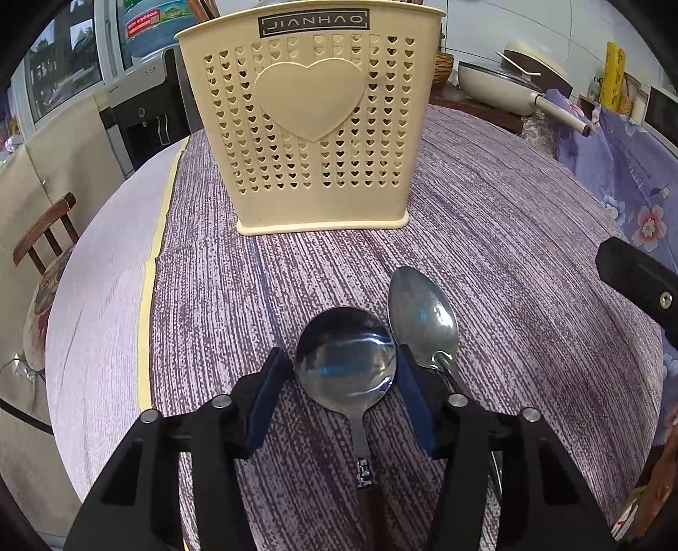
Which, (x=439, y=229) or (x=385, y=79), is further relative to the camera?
(x=439, y=229)

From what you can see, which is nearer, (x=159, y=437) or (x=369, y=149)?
(x=159, y=437)

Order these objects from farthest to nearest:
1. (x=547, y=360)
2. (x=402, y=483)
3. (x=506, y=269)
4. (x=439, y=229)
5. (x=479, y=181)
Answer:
(x=479, y=181) → (x=439, y=229) → (x=506, y=269) → (x=547, y=360) → (x=402, y=483)

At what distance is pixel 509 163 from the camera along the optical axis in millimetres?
277

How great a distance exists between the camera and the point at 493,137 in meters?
0.343

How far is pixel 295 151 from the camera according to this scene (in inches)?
5.40

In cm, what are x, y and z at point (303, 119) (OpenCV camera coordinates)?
(-1.9, -8.9, 11.9)

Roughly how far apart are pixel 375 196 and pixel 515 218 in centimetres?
14.3

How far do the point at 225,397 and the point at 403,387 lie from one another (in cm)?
7.1

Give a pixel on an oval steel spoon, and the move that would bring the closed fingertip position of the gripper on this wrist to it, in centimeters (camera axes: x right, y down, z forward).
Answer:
[423,318], offset (4.3, -1.8, -0.4)

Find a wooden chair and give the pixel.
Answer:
(41,229)

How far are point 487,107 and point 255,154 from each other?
2.476 ft

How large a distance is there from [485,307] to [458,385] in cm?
5.5

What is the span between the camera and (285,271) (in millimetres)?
163

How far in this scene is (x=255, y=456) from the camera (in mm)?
96

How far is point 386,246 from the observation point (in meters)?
0.175

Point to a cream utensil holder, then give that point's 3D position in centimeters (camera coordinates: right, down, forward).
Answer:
[312, 131], at (-1.5, -8.5, 12.5)

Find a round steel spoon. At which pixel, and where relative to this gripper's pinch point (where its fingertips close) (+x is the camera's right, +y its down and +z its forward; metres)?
(347, 367), offset (0.004, 0.002, -0.020)

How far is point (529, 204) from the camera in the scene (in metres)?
0.215

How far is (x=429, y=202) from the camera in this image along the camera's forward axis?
8.17 inches

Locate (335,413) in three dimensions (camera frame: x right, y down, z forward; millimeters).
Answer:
(-2, 60, 110)
